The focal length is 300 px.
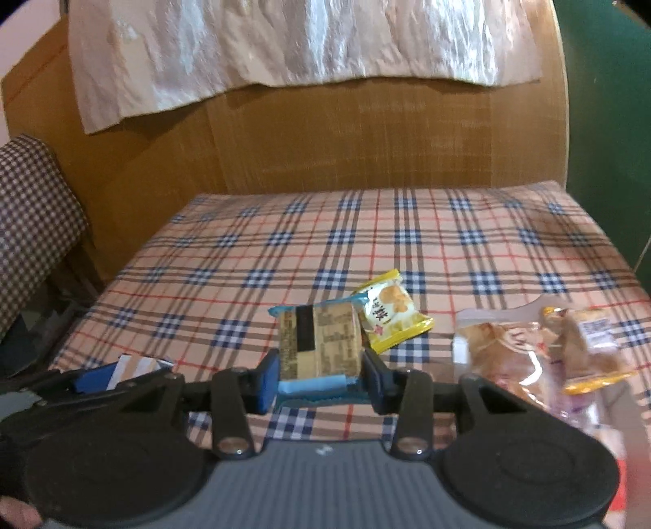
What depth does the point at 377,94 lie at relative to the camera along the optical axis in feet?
1.818

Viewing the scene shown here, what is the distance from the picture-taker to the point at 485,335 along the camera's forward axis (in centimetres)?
19.8

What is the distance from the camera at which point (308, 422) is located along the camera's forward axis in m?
0.223

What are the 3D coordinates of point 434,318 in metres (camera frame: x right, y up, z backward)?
(0.111, -0.031, -0.285)

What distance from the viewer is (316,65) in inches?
20.15

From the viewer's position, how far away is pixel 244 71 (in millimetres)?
517

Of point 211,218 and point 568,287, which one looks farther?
point 211,218

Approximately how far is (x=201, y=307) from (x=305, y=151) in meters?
0.455

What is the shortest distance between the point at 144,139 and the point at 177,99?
0.154m

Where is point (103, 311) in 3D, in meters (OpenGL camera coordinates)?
(-0.319, -0.036, -0.362)

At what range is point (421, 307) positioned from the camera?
299mm

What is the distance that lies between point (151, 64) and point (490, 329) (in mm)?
764

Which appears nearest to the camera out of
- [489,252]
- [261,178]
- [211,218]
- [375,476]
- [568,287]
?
[375,476]

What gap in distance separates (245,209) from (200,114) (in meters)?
0.298

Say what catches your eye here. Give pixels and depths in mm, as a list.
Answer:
- plaid cloth [467, 243]: 360 mm
- crinkled pale sheet [284, 44]: 485 mm

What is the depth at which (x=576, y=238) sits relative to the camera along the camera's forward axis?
32.7 cm

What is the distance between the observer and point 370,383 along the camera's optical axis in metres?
0.106

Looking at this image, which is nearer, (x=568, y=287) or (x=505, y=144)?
(x=568, y=287)
